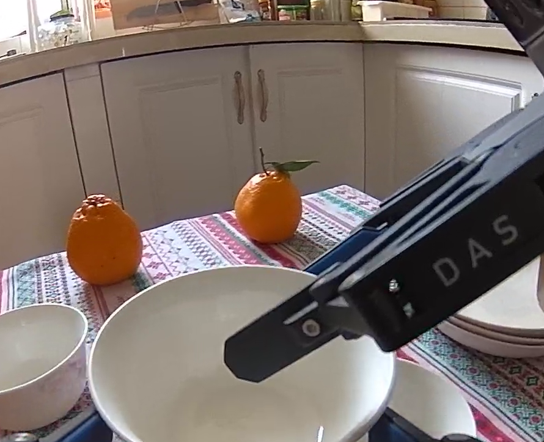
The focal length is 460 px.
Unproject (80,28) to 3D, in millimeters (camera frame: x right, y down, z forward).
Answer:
(-597, -653, 1303)

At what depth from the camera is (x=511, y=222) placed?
8.6 centimetres

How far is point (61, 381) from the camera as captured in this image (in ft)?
0.833

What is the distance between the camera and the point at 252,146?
1.254 m

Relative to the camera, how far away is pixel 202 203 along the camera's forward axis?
4.065ft

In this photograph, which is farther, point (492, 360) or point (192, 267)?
point (192, 267)

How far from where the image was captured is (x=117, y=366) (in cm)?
15.3

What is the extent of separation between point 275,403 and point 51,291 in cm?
36.6

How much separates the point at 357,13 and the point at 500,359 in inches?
54.59

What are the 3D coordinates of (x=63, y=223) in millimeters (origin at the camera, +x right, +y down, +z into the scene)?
(-524, -8, 1070)

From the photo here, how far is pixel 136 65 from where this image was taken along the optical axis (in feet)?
3.402

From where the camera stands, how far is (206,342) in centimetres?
18.7

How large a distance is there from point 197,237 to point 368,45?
98.4 cm

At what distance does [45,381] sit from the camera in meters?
0.240

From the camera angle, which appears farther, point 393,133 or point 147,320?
point 393,133

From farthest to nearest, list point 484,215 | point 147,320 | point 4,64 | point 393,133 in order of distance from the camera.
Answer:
point 393,133, point 4,64, point 147,320, point 484,215

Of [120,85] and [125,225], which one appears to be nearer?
[125,225]

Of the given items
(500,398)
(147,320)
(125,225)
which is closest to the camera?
(147,320)

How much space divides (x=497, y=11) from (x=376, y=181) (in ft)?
4.174

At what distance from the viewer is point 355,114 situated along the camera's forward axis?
1.368 metres

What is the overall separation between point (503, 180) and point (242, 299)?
0.434ft

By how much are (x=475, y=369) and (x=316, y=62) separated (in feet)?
3.594

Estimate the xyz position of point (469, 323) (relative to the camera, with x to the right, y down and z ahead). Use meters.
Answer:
(0.144, 0.069, 0.304)
